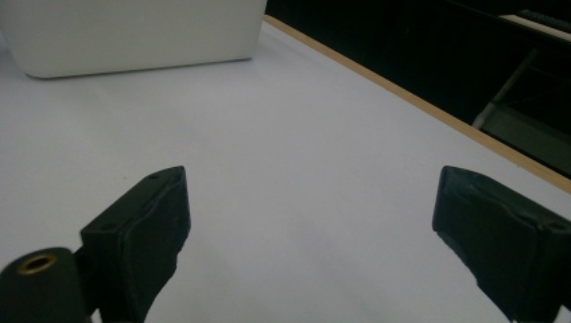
Operator: Give the depth of point (190, 250) relative to the camera. I need it in millimeters.
Robot: About 180 mm from the camera.
Operator: Work out how far point (392, 136) is from the camera's viewpoint. I need it in millimeters.
Robot: Somewhere near 348 mm.
Operator: If I drew a straight line from point (275, 111) to point (494, 241), how long would it be? I need it in millimeters.
Robot: Around 275 mm, point to point.
